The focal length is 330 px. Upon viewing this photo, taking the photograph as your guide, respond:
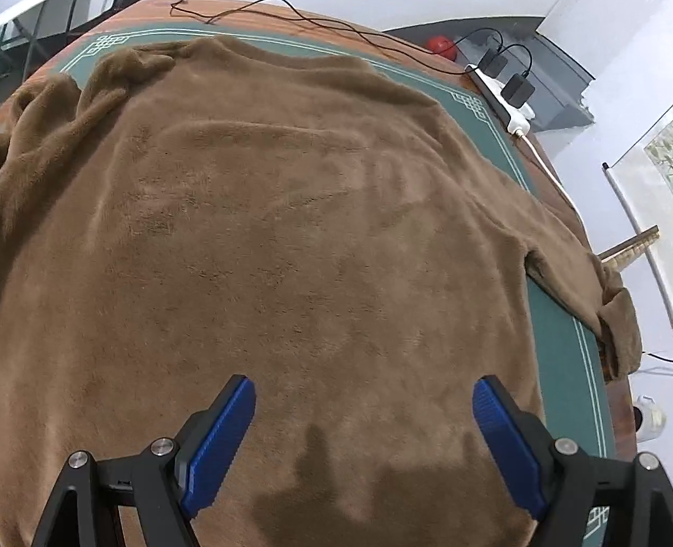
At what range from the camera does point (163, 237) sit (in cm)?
19.7

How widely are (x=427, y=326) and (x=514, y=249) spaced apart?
0.128m

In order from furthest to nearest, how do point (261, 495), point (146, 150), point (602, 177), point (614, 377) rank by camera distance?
point (602, 177)
point (614, 377)
point (146, 150)
point (261, 495)

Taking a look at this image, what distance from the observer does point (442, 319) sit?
233 mm

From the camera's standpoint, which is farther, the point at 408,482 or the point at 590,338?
the point at 590,338

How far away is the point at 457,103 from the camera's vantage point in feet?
1.594

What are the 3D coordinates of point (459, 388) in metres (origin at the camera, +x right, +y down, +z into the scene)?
(0.087, 0.082, 0.209)

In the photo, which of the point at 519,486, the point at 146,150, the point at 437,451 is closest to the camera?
the point at 519,486

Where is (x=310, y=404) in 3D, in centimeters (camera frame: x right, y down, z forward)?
(-1.6, 7.5, 17.7)

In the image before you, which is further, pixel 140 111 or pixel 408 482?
pixel 140 111

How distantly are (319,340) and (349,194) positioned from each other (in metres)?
0.128

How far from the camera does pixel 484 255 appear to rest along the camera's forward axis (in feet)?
0.886

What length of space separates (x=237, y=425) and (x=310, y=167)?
8.77 inches

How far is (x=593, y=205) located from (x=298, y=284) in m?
1.437

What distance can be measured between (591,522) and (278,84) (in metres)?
0.606

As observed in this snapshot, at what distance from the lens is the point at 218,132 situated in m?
0.257

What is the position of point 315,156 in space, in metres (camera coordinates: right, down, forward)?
(-0.020, -0.104, 0.275)

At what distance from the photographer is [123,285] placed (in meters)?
0.174

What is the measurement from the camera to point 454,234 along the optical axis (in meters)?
0.280

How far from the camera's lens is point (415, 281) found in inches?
9.56

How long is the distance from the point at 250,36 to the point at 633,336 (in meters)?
0.738

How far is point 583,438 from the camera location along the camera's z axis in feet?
0.761
